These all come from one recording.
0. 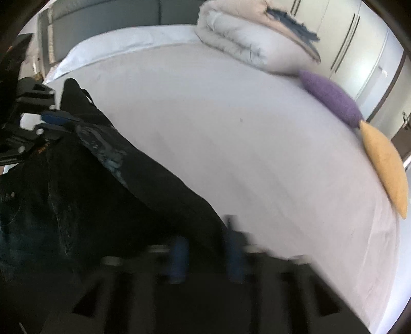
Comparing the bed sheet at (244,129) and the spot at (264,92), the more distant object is the spot at (264,92).
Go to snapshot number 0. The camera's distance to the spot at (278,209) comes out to 0.199 m.
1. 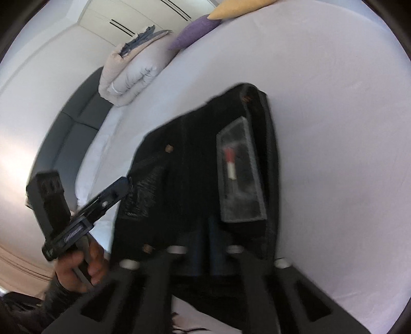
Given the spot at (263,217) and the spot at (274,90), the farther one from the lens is the spot at (274,90).
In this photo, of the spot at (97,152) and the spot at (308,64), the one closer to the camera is the spot at (308,64).
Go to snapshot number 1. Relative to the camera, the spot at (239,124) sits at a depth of 0.137 m.
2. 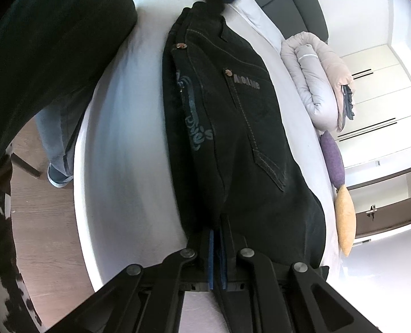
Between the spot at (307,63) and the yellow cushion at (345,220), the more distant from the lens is the spot at (307,63).
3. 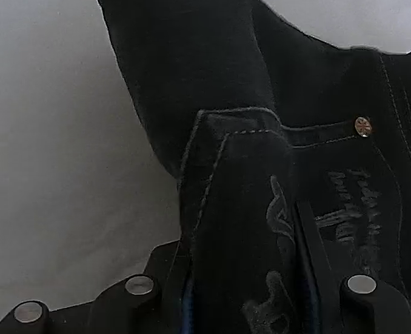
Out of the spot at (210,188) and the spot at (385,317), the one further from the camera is the spot at (210,188).
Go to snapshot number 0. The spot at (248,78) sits 0.457 m from the camera.
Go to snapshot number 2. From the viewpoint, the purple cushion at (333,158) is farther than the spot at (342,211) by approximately 0.151 m.
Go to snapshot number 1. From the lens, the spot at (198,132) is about 0.185 m away.
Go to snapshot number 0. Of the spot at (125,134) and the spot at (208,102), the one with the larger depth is the spot at (208,102).
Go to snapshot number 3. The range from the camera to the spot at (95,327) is 0.072 m.
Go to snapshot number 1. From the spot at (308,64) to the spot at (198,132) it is 0.209 m.
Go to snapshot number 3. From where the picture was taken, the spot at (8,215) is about 0.143 m away.
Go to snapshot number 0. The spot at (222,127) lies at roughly 0.271 m from the camera.
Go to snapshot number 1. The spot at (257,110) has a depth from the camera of 0.143 m.
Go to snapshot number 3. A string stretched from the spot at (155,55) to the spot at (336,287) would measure 0.098 m.
